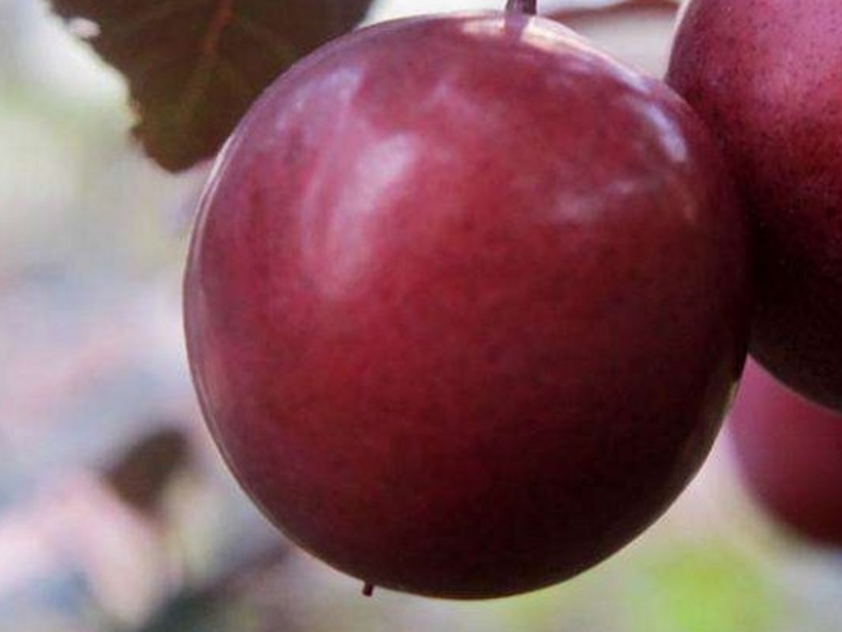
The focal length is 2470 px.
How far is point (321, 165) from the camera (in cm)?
10.5
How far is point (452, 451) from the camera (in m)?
0.103
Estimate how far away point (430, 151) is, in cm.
10.3
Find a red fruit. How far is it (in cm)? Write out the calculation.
Location: (467, 304)
Edge pixels: (422, 590), (513, 18)
Size in the image = √((513 - 422)² + (590 - 18)²) = 579 px
Actual size ≈ 2.4 cm
Depth = focal length × actual size / size in the image = 2470 × 2.4 / 579 = 10.2 cm
